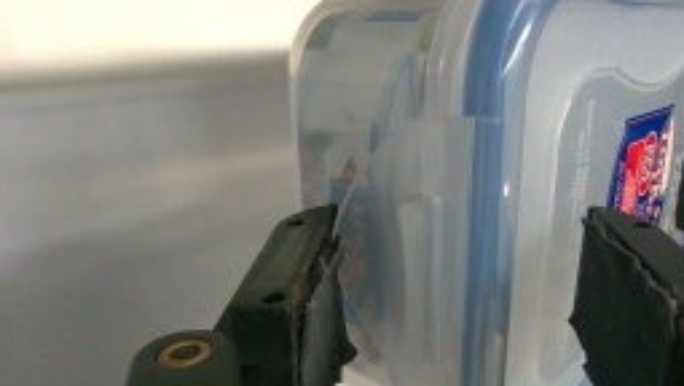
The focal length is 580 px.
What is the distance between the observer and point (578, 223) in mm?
112

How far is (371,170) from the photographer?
0.100m

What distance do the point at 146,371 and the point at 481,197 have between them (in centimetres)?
4.9

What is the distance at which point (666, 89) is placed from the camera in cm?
14.0

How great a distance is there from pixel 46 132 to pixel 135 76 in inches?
1.11

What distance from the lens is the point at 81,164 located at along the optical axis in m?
0.162

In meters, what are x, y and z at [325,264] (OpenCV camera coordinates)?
(-0.002, 0.011, 0.090)

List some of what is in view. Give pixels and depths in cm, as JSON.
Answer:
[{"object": "container", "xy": [537, 116], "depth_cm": 9.1}]

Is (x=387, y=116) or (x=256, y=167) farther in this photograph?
(x=256, y=167)

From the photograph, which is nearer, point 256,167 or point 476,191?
point 476,191

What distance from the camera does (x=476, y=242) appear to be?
8.5cm

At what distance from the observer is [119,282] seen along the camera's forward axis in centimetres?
15.4

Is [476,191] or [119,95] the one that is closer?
[476,191]

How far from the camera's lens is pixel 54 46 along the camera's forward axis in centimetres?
15.6

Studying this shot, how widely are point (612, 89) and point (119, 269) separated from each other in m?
0.126

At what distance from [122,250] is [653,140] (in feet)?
0.458

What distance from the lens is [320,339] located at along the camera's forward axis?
85 mm

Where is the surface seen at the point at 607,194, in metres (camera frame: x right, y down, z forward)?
(0.058, 0.000, 0.123)
